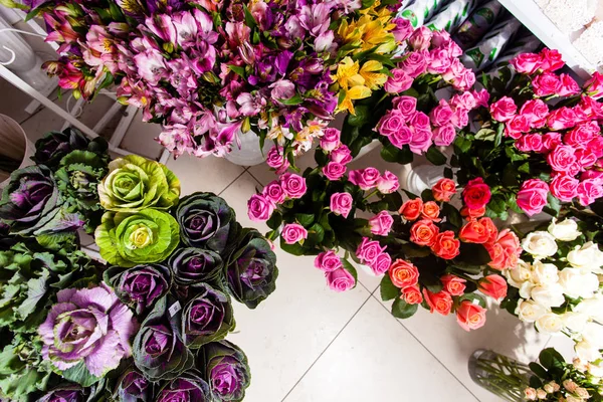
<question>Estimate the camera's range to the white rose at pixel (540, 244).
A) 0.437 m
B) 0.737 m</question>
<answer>B) 0.737 m</answer>
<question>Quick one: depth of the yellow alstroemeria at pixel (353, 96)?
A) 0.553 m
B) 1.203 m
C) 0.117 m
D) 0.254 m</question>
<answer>A) 0.553 m</answer>
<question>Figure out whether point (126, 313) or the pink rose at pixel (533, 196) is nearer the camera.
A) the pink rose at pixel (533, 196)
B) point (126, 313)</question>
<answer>B) point (126, 313)</answer>
